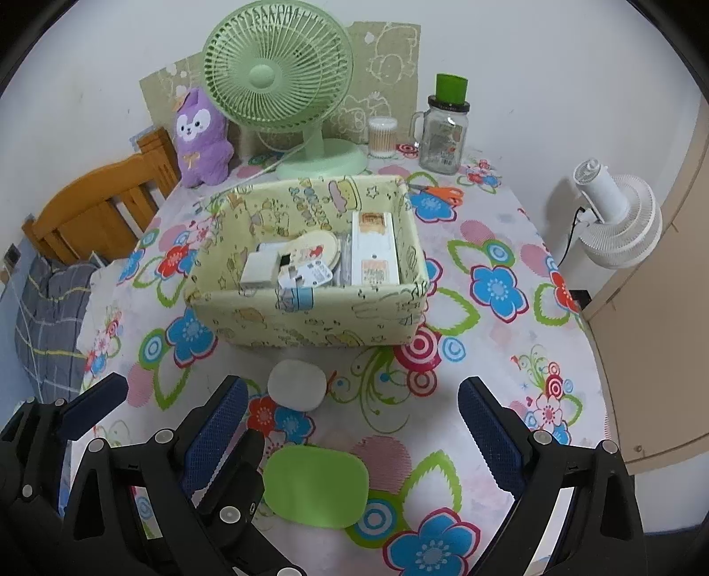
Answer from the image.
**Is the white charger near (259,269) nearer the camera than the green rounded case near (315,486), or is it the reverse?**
green rounded case

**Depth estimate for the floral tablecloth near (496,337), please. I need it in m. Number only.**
0.263

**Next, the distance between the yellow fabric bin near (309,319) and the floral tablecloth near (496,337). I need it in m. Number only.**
0.196

